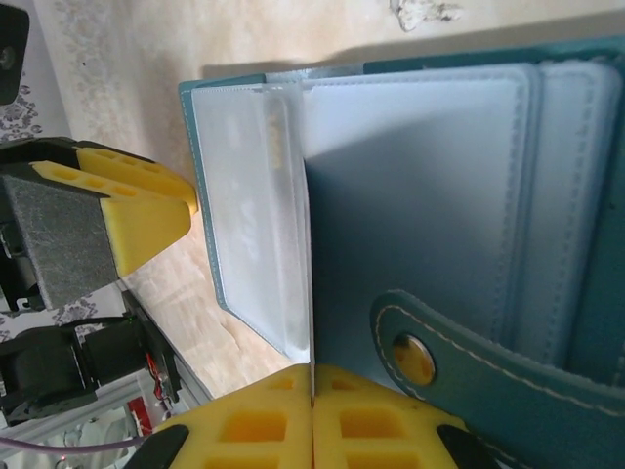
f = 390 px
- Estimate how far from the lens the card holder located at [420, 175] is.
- about 7.2 cm
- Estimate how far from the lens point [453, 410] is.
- about 6.7 cm
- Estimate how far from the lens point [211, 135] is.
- about 14.0 cm
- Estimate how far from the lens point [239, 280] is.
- about 15.9 cm
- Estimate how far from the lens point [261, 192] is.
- about 12.4 cm
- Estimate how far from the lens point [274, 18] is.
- about 10.9 cm
